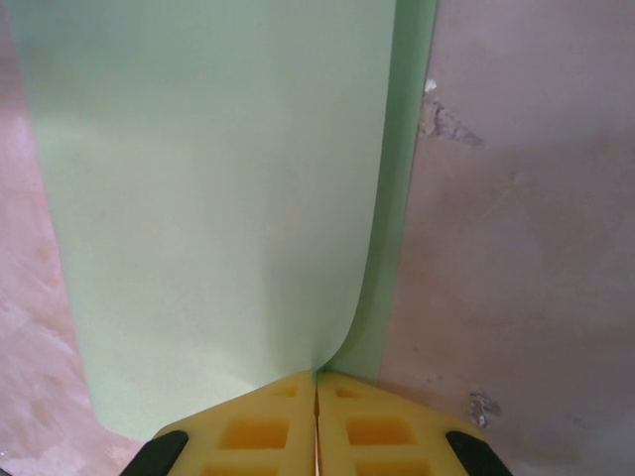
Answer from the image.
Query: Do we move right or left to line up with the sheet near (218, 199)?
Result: Left, as far as I can tell.
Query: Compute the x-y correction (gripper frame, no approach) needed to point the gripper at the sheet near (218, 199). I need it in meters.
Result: You'd move 0.022 meters to the left and 0.044 meters up.
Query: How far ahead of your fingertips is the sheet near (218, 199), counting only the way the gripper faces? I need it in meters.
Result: 0.010 meters ahead.
